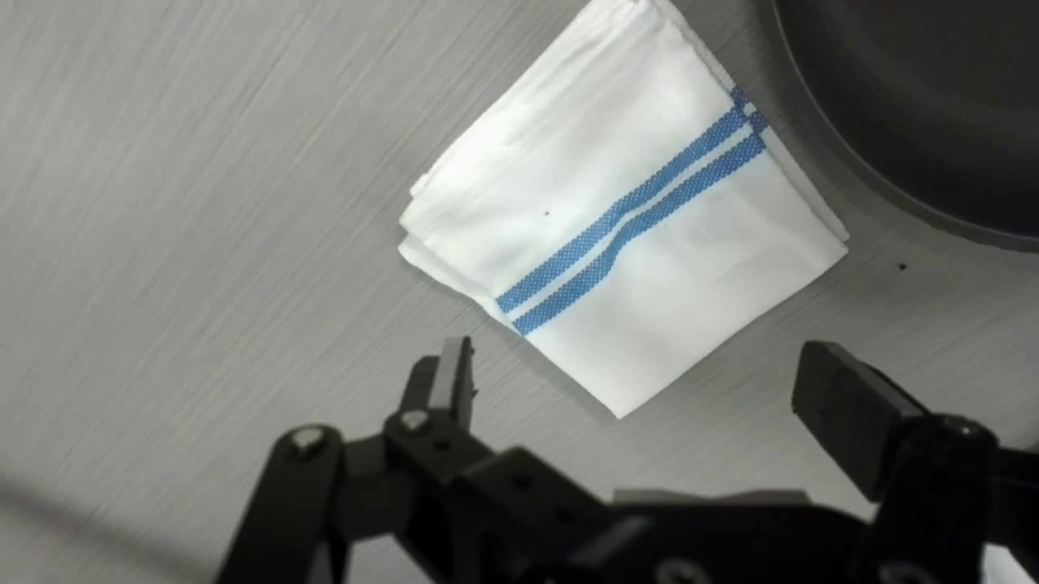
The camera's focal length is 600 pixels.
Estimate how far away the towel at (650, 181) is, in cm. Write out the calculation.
Real span ≈ 15.6 cm
Endpoints: (489, 313), (749, 102)
Apparent span = sqrt((749 - 489)^2 + (313 - 102)^2) = 335 px
Distance from the camera = focal length * real span / apparent span = 600 * 15.6 / 335 = 27.9 cm
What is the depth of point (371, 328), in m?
0.324
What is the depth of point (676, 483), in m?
0.379
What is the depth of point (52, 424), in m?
0.369
